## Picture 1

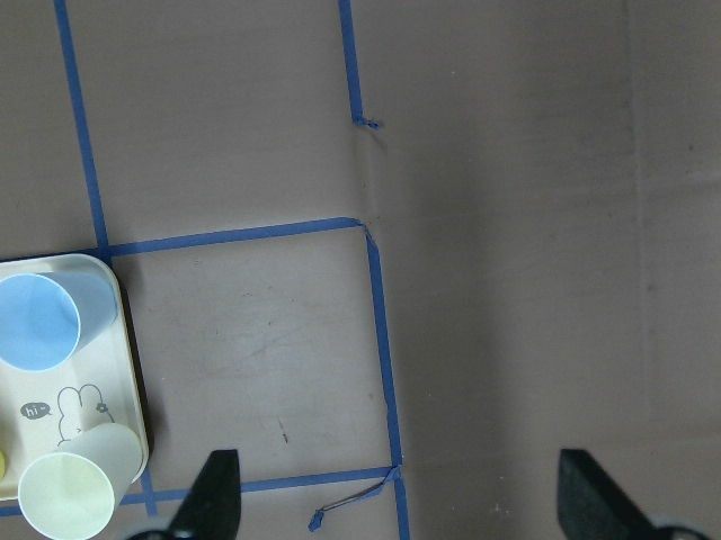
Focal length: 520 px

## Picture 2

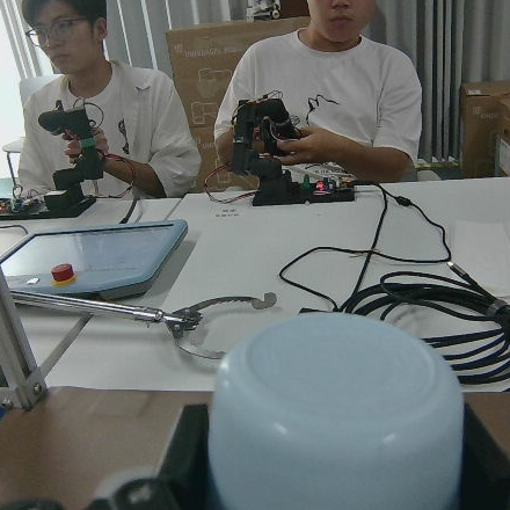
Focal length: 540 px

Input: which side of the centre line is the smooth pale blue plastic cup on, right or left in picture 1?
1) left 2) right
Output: 1
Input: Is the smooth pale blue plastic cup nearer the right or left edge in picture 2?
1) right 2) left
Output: 1
